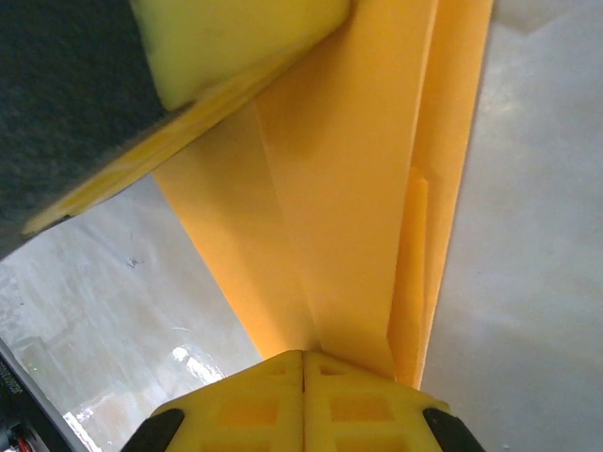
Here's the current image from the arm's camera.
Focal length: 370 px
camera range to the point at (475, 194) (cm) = 6
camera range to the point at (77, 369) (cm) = 21
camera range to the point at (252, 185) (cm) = 9
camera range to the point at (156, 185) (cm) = 11
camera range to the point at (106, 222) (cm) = 14
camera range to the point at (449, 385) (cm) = 7
